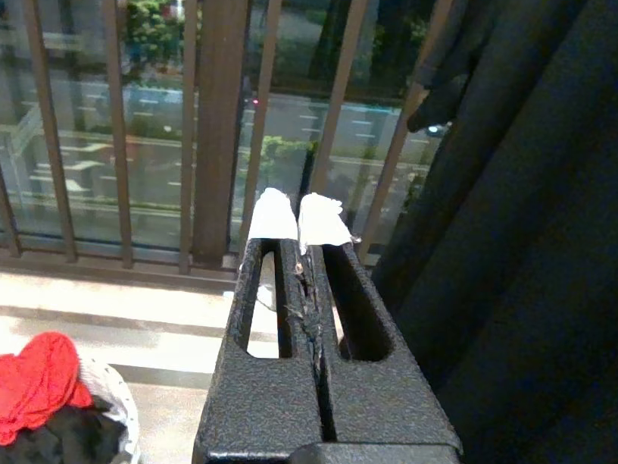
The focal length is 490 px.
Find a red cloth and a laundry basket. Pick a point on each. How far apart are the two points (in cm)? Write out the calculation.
Red cloth: at (14, 387), depth ≈ 82.9 cm
Laundry basket: at (101, 377), depth ≈ 89.1 cm
Difference in the image plane ≈ 13.3 cm
Depth difference = 89.1 - 82.9 = 6.2 cm
Straight-line distance = √(difference in the image plane² + depth difference²) = √(13.3² + 6.2²) = 14.7 cm
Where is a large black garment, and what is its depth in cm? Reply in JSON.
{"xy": [60, 453], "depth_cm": 79.1}
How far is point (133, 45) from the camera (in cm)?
85.0
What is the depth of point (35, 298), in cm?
111.4
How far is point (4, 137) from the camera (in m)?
1.002
